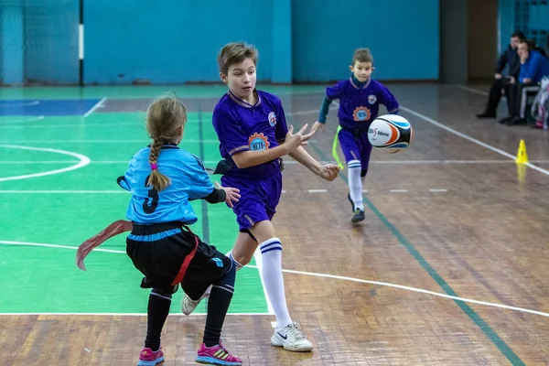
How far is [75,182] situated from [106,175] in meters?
0.61

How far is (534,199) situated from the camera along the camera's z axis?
9.94m

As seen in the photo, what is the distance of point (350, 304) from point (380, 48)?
21.5m

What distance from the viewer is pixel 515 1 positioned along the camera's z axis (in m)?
24.0

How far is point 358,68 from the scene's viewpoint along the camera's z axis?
8.70 meters

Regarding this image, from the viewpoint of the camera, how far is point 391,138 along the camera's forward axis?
7.45m

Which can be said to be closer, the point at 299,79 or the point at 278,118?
the point at 278,118

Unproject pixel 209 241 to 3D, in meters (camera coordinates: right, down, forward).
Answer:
(-0.58, 0.51, 8.08)

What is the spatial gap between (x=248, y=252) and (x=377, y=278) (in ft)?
4.95

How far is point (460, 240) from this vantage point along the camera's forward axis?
8.04 metres

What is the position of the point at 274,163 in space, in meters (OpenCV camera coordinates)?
(0.00, -0.12, 5.48)

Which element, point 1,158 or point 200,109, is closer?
point 1,158

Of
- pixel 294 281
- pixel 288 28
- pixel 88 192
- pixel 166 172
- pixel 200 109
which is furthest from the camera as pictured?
pixel 288 28

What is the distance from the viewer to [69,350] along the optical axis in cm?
516

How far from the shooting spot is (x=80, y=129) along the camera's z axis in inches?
645

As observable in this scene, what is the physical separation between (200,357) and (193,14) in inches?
873

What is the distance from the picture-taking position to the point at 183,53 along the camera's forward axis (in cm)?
2642

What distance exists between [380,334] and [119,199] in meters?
5.24

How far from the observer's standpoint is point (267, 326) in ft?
18.6

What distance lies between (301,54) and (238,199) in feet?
72.5

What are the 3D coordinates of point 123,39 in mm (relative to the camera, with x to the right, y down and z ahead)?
(-4315, -4105, 26297)

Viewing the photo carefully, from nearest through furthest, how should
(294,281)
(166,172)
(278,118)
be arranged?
(166,172), (278,118), (294,281)

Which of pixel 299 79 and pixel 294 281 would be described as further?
pixel 299 79
